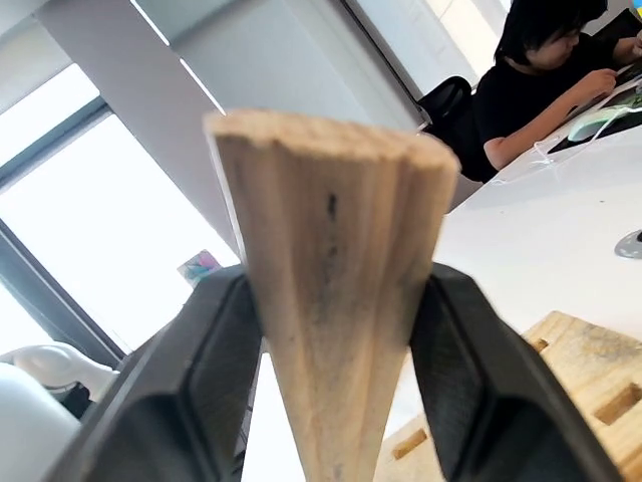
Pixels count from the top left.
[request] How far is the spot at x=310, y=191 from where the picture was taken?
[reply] approx. 2.4 inches
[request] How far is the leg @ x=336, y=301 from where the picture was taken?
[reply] approx. 2.9 inches
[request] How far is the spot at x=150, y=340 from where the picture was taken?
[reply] approx. 2.4 inches
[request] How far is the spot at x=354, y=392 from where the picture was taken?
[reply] approx. 3.6 inches
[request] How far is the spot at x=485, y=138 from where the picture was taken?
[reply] approx. 42.7 inches
